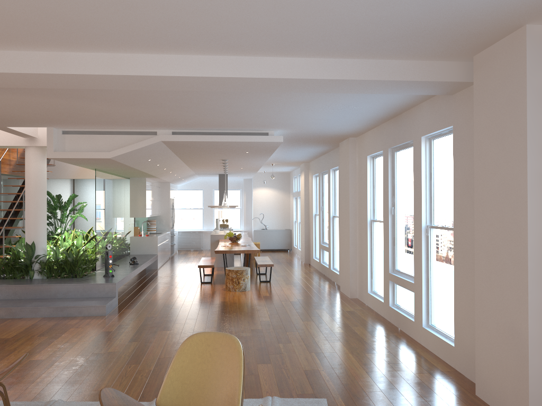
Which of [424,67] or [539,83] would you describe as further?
[424,67]

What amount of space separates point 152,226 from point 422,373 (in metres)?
10.2

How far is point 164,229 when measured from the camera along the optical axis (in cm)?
1410

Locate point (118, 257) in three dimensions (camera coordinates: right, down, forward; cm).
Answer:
(-338, 122, 1043)

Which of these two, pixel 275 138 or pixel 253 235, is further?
pixel 253 235

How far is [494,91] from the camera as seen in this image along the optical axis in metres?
3.59

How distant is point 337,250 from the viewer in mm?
9675

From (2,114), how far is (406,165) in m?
5.04

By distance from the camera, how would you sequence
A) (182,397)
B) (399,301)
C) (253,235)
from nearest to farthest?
(182,397)
(399,301)
(253,235)

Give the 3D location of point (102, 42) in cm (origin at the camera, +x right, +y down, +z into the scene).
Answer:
(-126, -120, 351)

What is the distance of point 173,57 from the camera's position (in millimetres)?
3805

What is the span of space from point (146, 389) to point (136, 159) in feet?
14.8

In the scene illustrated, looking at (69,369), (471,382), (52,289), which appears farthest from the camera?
(52,289)

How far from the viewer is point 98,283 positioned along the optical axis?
7281 millimetres

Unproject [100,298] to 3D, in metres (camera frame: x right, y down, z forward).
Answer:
(-2.61, 1.47, 7.17)

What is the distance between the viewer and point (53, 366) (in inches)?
181

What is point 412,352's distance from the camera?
4994 millimetres

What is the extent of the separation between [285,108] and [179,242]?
12.0 m

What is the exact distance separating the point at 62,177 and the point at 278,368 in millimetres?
9481

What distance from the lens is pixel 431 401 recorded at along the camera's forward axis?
3.74 metres

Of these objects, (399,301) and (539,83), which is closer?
(539,83)

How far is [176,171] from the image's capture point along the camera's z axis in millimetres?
11616

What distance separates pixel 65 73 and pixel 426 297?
167 inches
